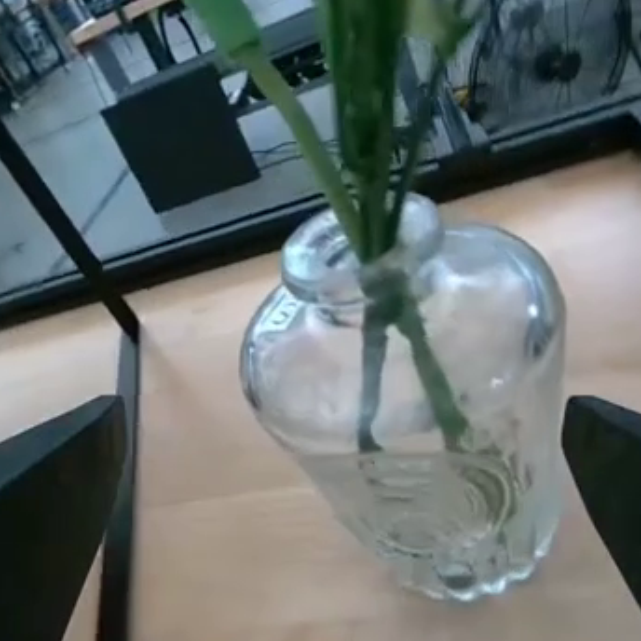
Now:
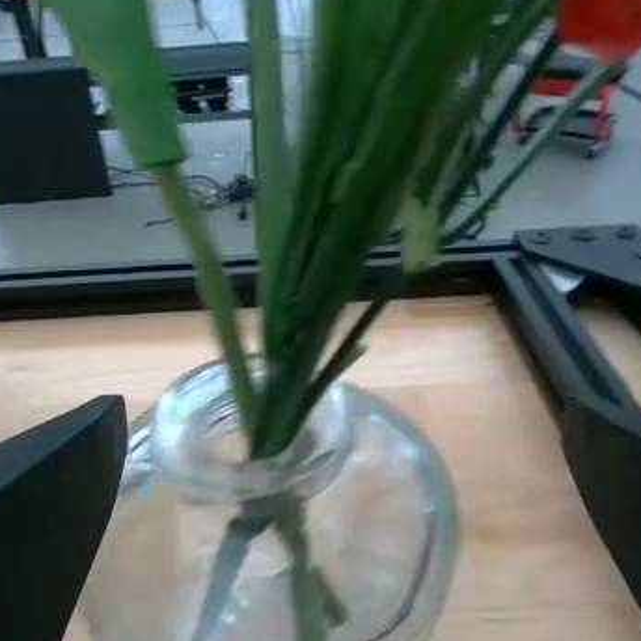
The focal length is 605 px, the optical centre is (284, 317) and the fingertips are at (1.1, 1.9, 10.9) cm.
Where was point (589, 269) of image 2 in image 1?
out of view
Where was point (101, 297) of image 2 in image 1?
[254, 240]
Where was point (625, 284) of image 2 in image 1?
out of view
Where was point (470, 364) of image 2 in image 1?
[615, 220]
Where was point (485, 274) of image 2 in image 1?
[625, 130]
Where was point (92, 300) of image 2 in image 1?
[247, 245]
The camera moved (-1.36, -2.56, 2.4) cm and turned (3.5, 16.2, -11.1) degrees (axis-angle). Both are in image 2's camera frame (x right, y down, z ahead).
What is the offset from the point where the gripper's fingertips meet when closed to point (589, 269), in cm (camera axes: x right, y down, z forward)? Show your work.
Same point in image 1: out of view, so can't triangulate
Estimated depth ≈ 29.9 cm
Right of the camera = (x - centre x) × depth / focal length = (589 - 284) × 29.9 / 605 = 15.1 cm
Down from the camera = (y - centre y) × depth / focal length = (269 - 317) × 29.9 / 605 = -2.4 cm
Offset = (right, down, depth) - fingertips = (15.1, -2.4, 29.9) - (1.1, 1.9, 10.9) = (14.0, -4.3, 19.0) cm
Would the fingertips close on that exact spot? no
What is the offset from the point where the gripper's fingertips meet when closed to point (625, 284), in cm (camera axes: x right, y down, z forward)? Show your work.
Same point in image 1: out of view, so can't triangulate
Estimated depth ≈ 28.9 cm
Right of the camera = (x - centre x) × depth / focal length = (625 - 284) × 28.9 / 605 = 16.3 cm
Down from the camera = (y - centre y) × depth / focal length = (284 - 317) × 28.9 / 605 = -1.6 cm
Offset = (right, down, depth) - fingertips = (16.3, -1.6, 28.9) - (1.1, 1.9, 10.9) = (15.2, -3.5, 18.0) cm
Would the fingertips close on that exact spot? no
